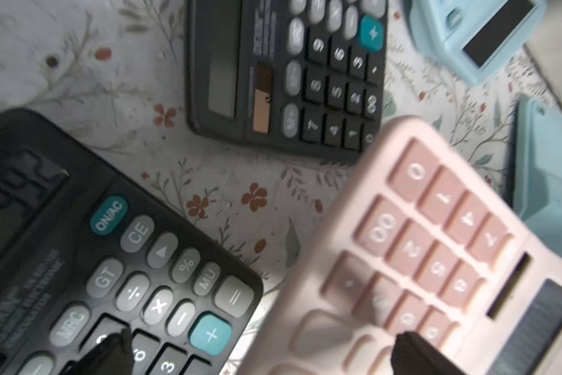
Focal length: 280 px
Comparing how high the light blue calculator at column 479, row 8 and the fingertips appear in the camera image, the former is higher.
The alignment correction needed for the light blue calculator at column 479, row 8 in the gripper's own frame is 16.6 cm to the right and 10.9 cm up.
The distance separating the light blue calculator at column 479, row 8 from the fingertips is 26.8 cm.
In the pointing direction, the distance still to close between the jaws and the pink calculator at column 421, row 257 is 2.2 cm.
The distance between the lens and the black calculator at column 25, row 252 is 10.4 cm.
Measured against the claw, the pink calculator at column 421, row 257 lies right.
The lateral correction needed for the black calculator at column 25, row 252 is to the left.
